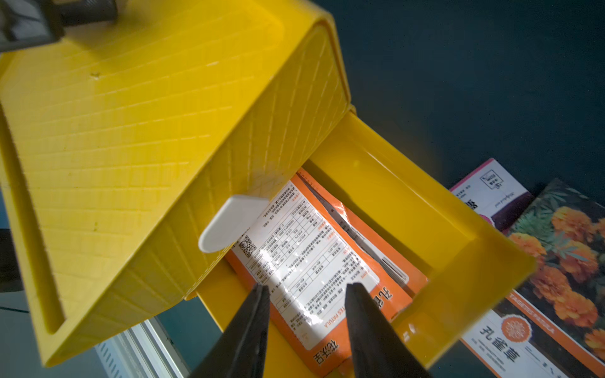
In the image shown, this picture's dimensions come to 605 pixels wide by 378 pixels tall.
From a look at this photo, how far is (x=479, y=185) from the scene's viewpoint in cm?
23.5

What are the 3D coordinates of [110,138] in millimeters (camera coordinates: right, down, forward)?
(-94, -19, 103)

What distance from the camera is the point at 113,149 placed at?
101 mm

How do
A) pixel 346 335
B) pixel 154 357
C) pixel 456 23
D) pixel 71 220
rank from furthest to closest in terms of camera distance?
1. pixel 154 357
2. pixel 456 23
3. pixel 346 335
4. pixel 71 220

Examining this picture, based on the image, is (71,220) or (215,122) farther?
(71,220)

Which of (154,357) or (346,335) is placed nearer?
(346,335)

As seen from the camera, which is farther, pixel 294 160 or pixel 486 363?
pixel 486 363

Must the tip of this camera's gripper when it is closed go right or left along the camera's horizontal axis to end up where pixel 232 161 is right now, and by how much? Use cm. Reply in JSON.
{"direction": "left", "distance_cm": 3.5}

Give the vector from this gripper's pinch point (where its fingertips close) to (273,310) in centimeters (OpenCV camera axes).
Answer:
(-3.3, 6.9, 11.3)

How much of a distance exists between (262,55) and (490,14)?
13.04 inches

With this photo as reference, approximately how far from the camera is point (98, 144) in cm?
10.5

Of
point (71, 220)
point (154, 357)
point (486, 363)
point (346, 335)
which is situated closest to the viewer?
point (71, 220)

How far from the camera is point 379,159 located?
0.198 m

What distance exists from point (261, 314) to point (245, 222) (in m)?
0.055

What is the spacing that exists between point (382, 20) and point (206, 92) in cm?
31.4

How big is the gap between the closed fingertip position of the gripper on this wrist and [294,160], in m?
0.077

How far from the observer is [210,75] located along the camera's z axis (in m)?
0.088

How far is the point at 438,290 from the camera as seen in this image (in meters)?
0.164

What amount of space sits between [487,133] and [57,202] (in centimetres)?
36.4

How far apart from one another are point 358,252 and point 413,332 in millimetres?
63

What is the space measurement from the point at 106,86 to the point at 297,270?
184 millimetres

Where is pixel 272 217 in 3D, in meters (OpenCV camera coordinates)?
(-0.030, 0.035, 0.213)

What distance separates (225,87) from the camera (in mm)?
84

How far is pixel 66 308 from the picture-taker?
3.69 inches

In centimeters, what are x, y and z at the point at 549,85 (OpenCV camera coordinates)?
(26.5, -9.4, 22.7)

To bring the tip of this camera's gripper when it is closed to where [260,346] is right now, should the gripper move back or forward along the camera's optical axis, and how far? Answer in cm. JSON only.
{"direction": "back", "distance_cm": 2.5}

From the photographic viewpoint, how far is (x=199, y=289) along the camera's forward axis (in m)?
0.178
